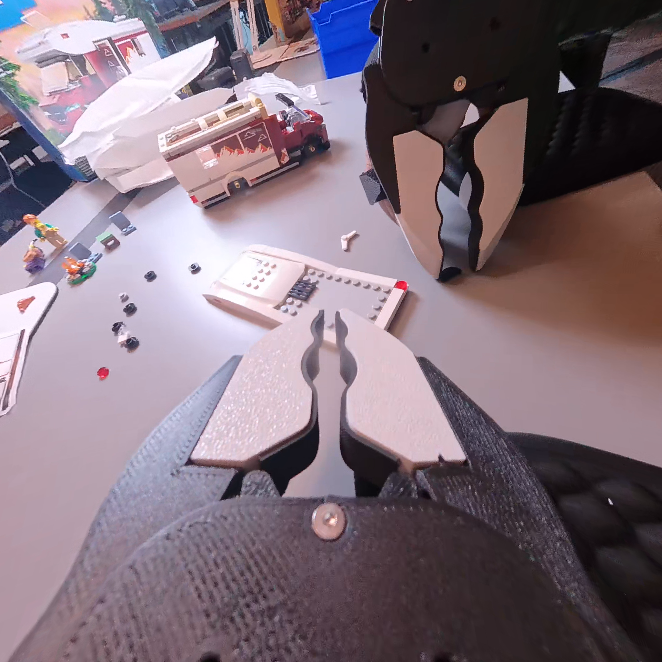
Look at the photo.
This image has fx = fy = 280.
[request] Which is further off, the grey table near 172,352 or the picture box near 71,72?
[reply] picture box
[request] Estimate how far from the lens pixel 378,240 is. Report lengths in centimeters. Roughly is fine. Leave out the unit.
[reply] 24
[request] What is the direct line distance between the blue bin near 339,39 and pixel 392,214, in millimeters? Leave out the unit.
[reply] 545
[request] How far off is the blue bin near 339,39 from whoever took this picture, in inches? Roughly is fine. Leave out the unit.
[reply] 20
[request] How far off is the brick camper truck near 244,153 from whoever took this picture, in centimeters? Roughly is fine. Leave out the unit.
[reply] 31
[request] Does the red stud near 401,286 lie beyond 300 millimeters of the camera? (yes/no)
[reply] No
